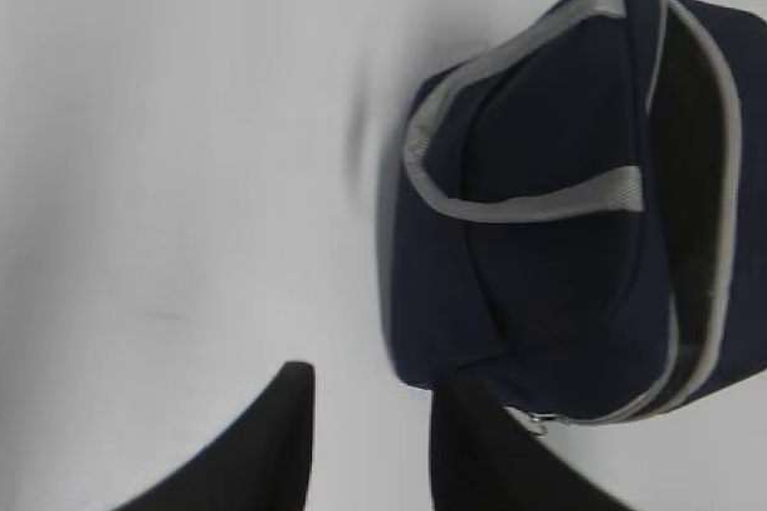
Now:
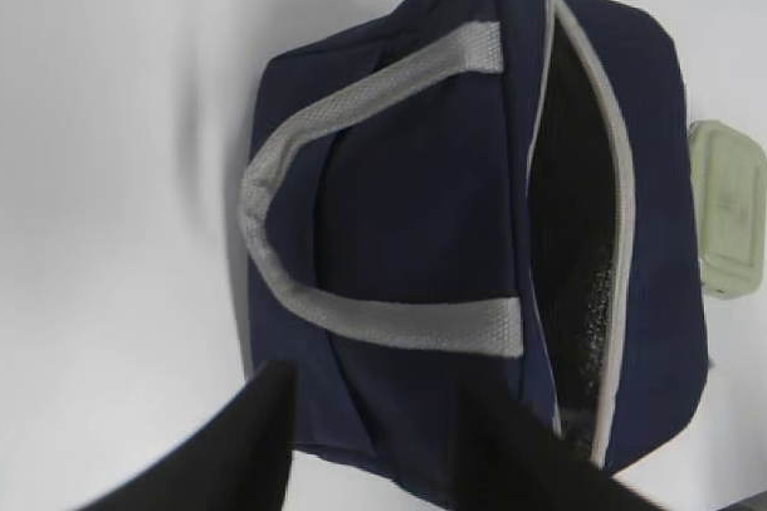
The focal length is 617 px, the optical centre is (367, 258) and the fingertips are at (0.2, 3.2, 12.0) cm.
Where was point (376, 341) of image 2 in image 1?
[512, 221]
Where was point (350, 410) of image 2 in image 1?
[483, 314]
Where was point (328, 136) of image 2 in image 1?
[481, 86]
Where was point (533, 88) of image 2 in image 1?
[653, 30]
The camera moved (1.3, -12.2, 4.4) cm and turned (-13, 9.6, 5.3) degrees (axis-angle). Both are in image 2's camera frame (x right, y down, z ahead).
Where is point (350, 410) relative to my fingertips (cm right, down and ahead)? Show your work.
Same point in image 1: (483, 314)
Lens distortion: small
With the camera's turn undone = (483, 314) rotated by (13, -9.6, -5.3) degrees = (377, 167)
Shift in y = 167 - 410 = -243 px
Pixels from centre = 167 - 258 = -91 px
Depth = (focal length * move down - pixels from centre * move ahead) / shift = (617 * (-12.2) - (-91) * 4.4) / (-243) = (-7527.4 - (-400.4)) / (-243) = -7127 / (-243) = 29.3 cm
Right of the camera = (x - centre x) * depth / focal length = (350 - 367) * 29.3 / 617 = -0.8 cm
Down from the camera = (y - centre y) * depth / focal length = (410 - 258) * 29.3 / 617 = 7.2 cm
From the fingertips = (right, down, depth) - fingertips = (-0.8, 7.2, 29.3) - (0.2, 3.2, 12.0) = (-1.0, 4.0, 17.3) cm
Between the fingers? no
